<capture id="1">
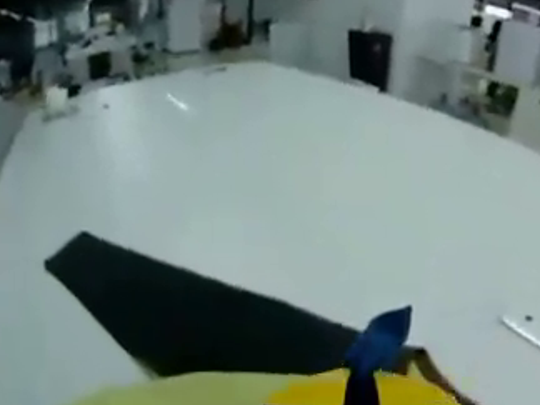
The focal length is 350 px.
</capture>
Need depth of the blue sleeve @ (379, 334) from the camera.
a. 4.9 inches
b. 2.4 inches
a
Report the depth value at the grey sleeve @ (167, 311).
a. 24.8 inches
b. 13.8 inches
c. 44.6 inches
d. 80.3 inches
b
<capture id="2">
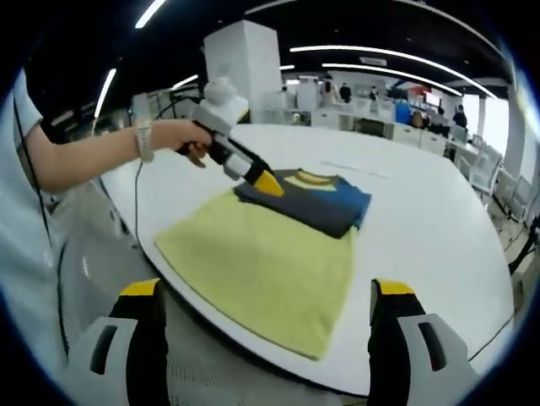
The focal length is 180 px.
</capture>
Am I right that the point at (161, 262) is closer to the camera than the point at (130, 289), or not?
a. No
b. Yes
a
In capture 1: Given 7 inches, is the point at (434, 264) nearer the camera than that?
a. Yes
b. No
b
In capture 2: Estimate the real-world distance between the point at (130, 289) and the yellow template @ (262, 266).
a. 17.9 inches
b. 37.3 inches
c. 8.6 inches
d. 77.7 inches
c
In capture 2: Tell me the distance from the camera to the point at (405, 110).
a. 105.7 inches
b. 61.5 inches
b
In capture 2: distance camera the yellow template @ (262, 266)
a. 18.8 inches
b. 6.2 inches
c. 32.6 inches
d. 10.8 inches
d
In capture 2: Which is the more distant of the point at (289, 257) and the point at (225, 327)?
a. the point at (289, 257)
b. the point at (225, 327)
a
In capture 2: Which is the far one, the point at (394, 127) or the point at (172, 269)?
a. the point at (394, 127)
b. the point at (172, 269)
a
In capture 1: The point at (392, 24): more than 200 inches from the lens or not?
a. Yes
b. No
b
